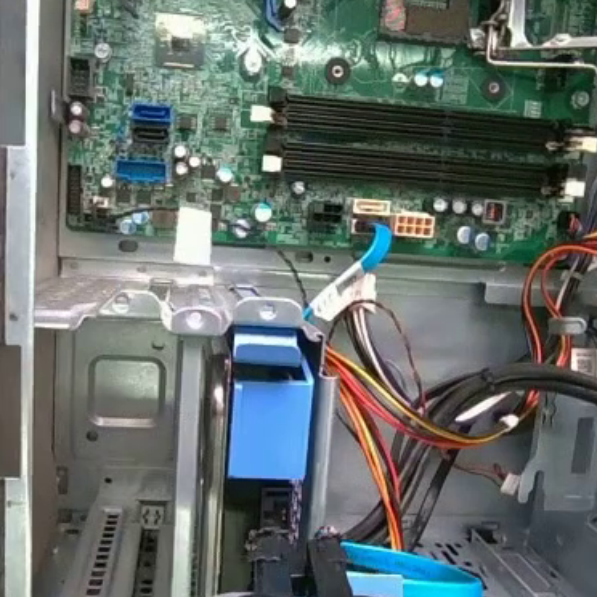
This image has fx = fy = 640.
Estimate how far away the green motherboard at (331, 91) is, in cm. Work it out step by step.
Actual size ≈ 25.2 cm
Edge pixels: (66, 79), (589, 103)
Size in the image = sqrt((589 - 66)^2 + (103 - 79)^2) = 524 px
Depth = focal length * actual size / size in the image = 640 * 25.2 / 524 = 30.8 cm
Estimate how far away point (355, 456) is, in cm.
33.9
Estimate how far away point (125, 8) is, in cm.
28.6
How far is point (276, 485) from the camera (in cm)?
17.8
